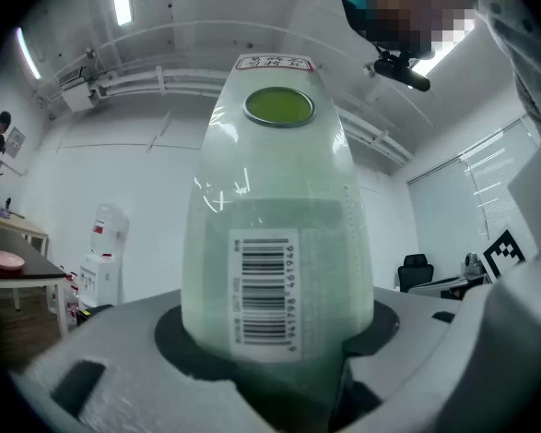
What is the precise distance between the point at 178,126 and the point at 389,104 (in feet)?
11.984

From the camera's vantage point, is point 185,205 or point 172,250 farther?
point 185,205

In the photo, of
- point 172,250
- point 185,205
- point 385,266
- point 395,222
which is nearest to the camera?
point 172,250

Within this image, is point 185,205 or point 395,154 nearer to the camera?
point 185,205

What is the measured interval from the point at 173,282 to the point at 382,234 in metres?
2.669

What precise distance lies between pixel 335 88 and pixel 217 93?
6.148 feet

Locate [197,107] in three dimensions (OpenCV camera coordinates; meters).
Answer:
(-1.080, -1.564, 1.579)

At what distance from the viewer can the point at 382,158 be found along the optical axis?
2341 mm

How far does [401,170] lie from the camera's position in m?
2.031

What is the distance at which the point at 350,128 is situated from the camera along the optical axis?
156.1cm

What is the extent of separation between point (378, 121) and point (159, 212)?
3.650 metres

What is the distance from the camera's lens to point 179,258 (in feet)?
3.644

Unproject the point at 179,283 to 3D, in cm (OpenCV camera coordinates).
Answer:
(-80.6, 59.4, 105.0)

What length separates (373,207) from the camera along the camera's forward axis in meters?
1.853

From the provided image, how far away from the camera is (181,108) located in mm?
1513

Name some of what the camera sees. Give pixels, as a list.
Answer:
- board (505,256)

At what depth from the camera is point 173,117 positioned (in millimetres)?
1450

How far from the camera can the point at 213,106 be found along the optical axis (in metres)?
1.644
